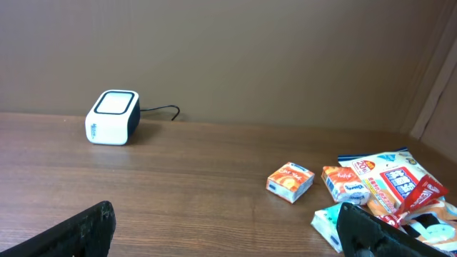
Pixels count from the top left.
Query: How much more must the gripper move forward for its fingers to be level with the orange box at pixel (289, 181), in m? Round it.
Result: about 0.23 metres
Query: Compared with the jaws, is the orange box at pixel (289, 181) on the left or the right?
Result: right
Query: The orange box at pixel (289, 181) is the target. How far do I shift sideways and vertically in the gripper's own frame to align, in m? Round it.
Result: 0.10 metres right and 0.16 metres down
